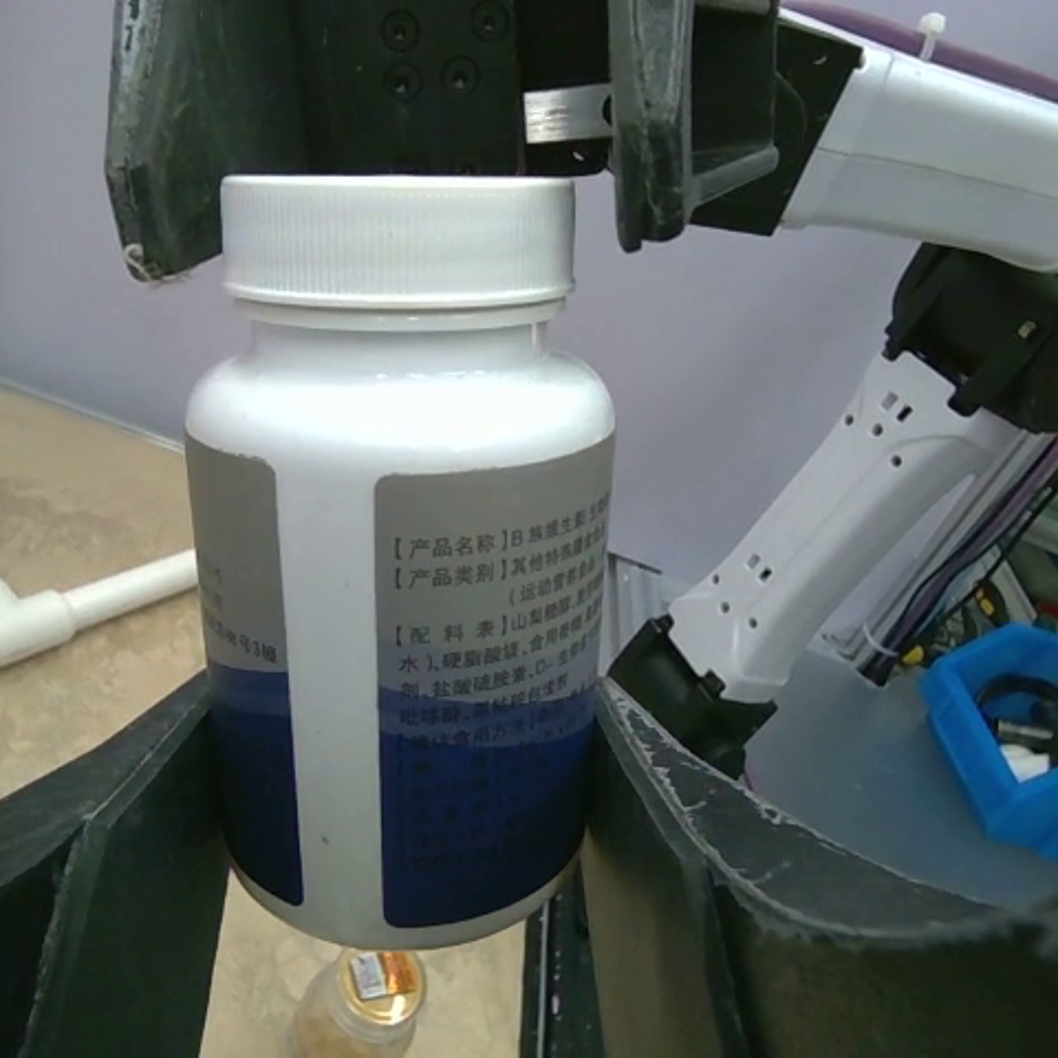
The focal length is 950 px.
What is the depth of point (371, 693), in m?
0.100
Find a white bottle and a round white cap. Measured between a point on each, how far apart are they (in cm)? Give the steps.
White bottle: pixel (395, 439), depth ≈ 9.2 cm
Round white cap: pixel (338, 241), depth ≈ 8.8 cm
Difference in the image plane ≈ 1.9 cm
Depth difference = 9.2 - 8.8 = 0.4 cm
Total distance = sqrt(difference in the image plane^2 + depth difference^2) = sqrt(1.9^2 + 0.4^2) = 1.9 cm
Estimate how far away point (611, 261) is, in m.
0.723
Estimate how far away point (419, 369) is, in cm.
9.4
